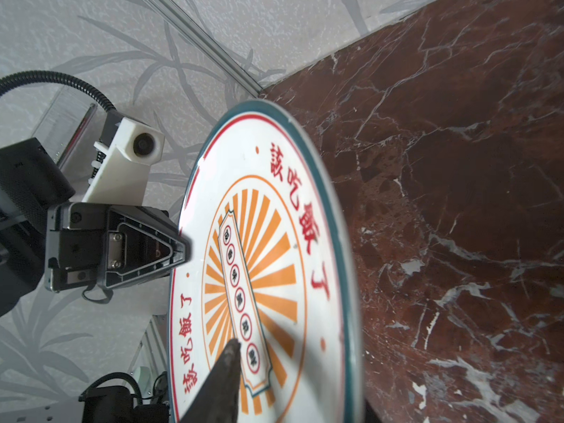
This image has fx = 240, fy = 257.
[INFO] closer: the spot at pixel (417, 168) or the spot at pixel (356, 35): the spot at pixel (417, 168)
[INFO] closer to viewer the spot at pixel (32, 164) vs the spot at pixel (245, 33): the spot at pixel (32, 164)
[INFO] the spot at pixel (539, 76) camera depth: 232 mm
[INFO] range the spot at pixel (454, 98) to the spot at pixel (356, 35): 309 mm
